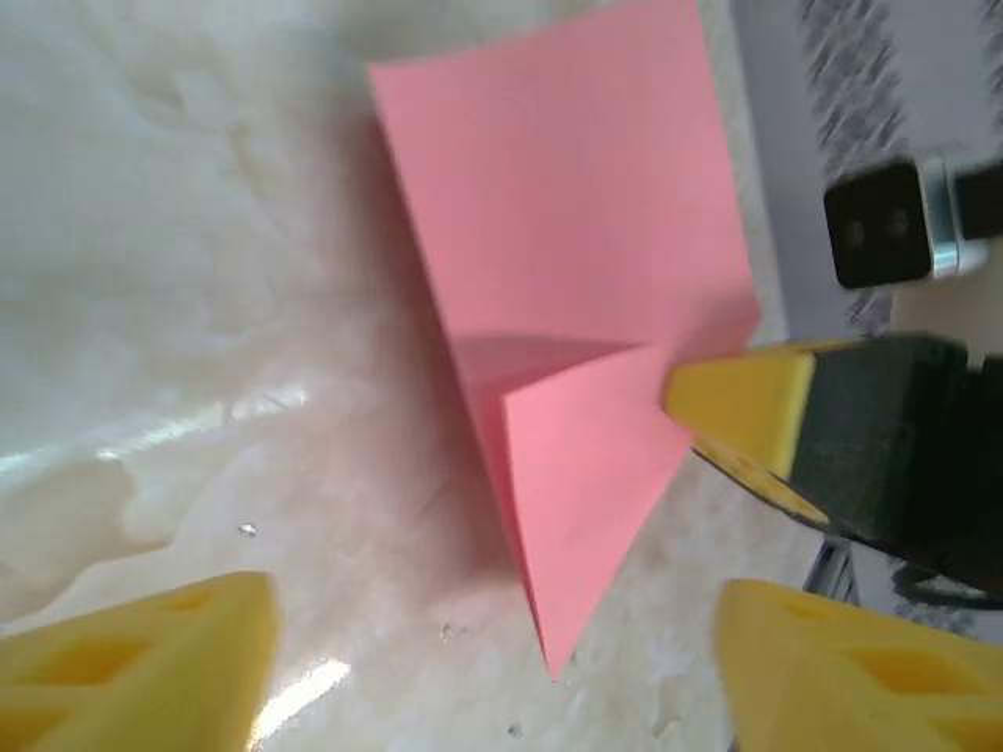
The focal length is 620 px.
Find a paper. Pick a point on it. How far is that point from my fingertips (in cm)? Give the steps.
Where the fingertips would meet: pixel (496, 606), depth ≈ 9.4 cm
Paper: pixel (561, 152), depth ≈ 17.0 cm
Ahead = object depth - fingertip depth = 17.0 - 9.4 = 7.6 cm
Right of the fingertips ≈ 1.9 cm
Down from the fingertips ≈ -9.7 cm
Distance = sqrt(ahead^2 + right^2 + down^2) = sqrt(7.6^2 + 1.9^2 + (-9.7)^2) = 12.5 cm
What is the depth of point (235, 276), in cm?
16.4
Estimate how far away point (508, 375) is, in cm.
16.9
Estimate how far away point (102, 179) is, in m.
0.140
